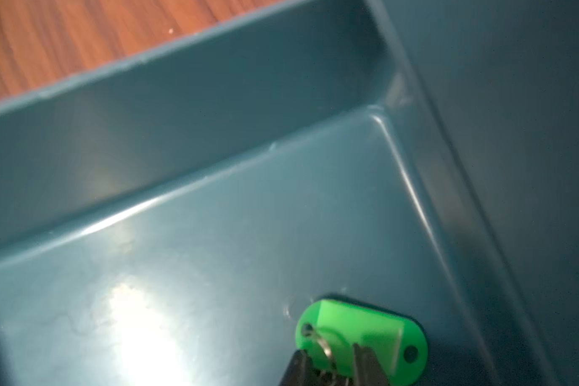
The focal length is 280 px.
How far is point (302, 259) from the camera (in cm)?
11.2
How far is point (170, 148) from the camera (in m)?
0.09
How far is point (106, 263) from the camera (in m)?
0.10
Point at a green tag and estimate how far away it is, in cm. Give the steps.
Position in the image: (345, 325)
Edge pixels: (297, 327), (426, 359)
Apparent size = sqrt((426 - 297)^2 + (359 - 327)^2) = 133 px
True size: about 4.9 cm
Depth = focal length * true size / apparent size = 280 * 4.9 / 133 = 10.3 cm
